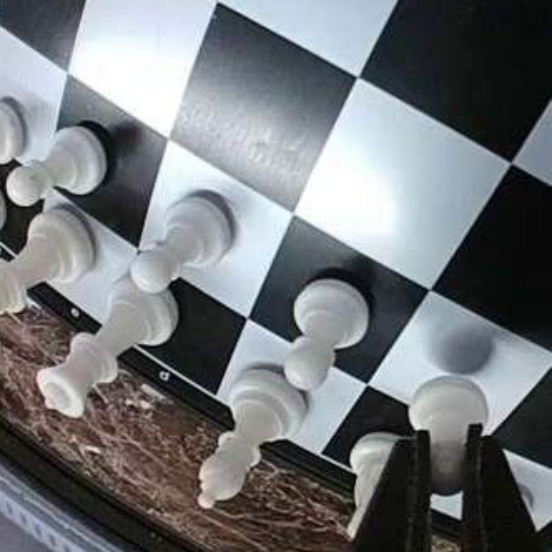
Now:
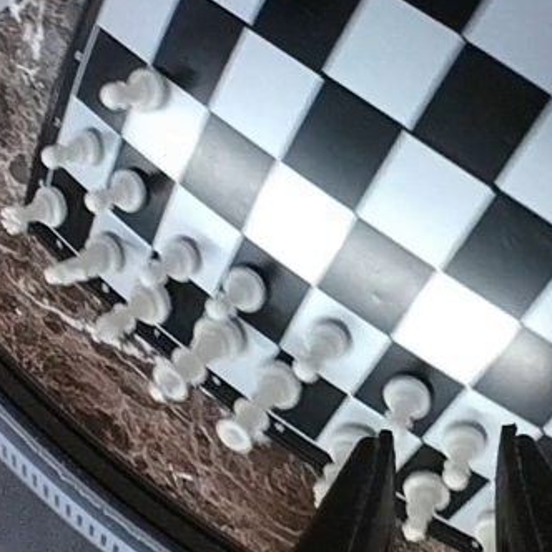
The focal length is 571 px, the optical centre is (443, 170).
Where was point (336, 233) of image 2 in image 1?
[192, 41]
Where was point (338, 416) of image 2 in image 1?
[240, 354]
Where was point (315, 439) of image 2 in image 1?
[214, 391]
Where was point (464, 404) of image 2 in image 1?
[430, 323]
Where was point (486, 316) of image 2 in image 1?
[449, 154]
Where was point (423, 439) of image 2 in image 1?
[368, 383]
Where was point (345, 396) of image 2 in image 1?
[243, 321]
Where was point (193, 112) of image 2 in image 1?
out of view
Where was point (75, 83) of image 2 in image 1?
out of view
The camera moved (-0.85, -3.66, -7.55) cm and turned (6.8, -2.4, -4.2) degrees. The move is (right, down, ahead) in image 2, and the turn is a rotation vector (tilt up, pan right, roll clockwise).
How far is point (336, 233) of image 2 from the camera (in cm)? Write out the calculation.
Same point in image 1: (192, 41)
Lens distortion: too large to triangulate
Estimated depth ≈ 18.3 cm
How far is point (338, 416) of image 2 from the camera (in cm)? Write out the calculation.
Same point in image 1: (240, 354)
Lens distortion: too large to triangulate
Estimated depth ≈ 19.9 cm
